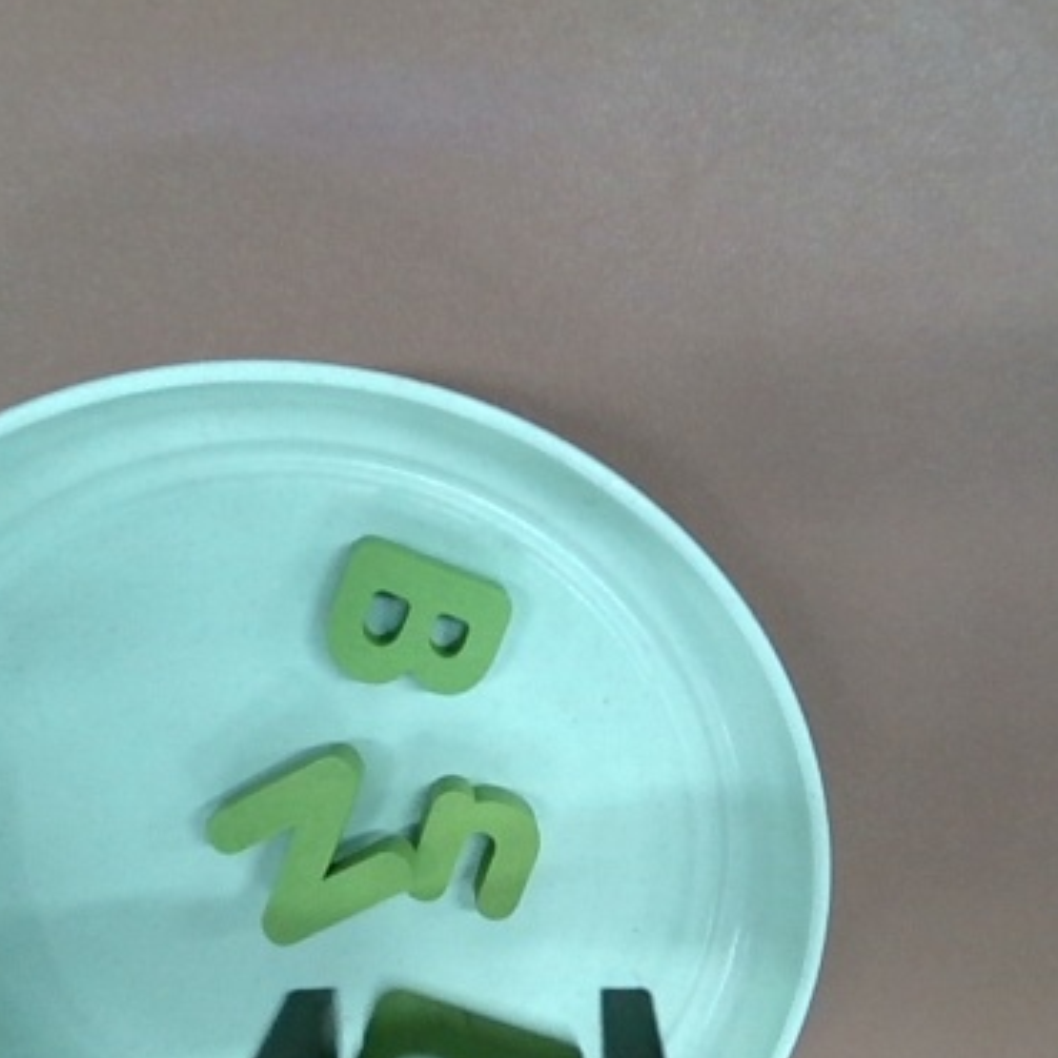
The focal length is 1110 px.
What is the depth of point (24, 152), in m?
0.186
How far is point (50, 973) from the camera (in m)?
0.220
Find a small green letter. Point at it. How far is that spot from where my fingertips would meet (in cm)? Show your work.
Where the fingertips would meet: pixel (467, 1042), depth: about 16.4 cm
Small green letter: pixel (416, 619), depth: about 20.2 cm
Forward = object depth - fingertip depth = 20.2 - 16.4 = 3.8 cm
Right of the fingertips: about -1.2 cm
Down from the fingertips: about -6.4 cm
Distance = sqrt(forward^2 + right^2 + down^2) = sqrt(3.8^2 + (-1.2)^2 + (-6.4)^2) = 7.5 cm
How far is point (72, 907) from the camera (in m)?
0.217
